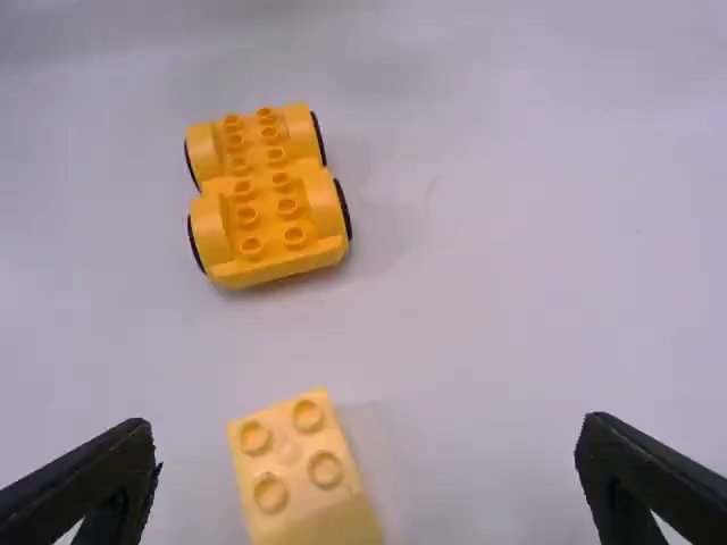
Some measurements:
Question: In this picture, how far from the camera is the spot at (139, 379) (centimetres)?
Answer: 16.1 cm

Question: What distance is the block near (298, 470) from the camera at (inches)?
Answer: 4.8 in

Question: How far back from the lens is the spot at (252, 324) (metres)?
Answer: 0.172 m

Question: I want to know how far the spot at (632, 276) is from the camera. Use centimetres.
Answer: 17.6 cm

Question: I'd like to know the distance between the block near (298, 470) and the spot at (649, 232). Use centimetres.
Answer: 17.0 cm

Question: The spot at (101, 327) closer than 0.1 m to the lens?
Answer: no

